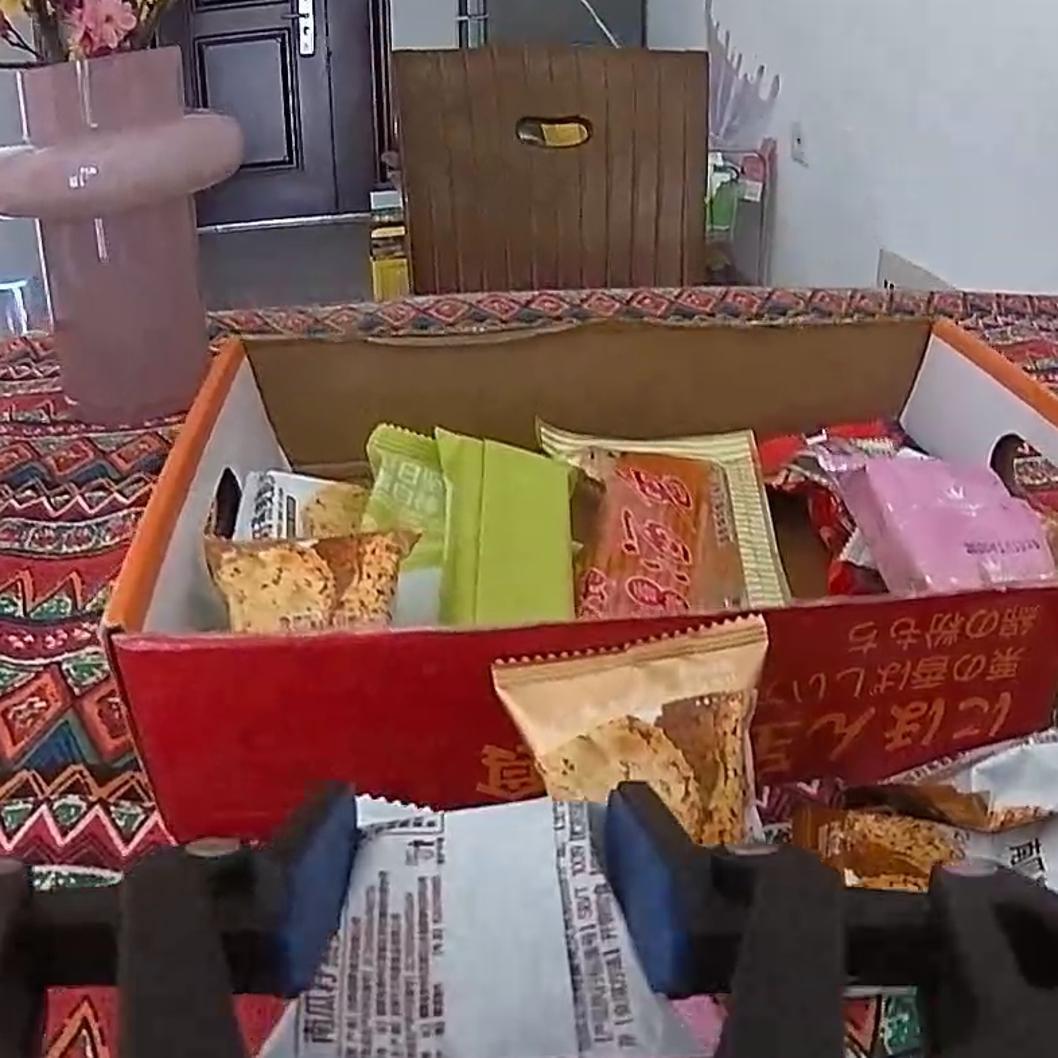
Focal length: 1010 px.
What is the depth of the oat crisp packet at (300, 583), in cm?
27.6
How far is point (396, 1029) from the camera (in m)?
0.11
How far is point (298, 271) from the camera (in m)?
3.67
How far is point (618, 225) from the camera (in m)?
1.22
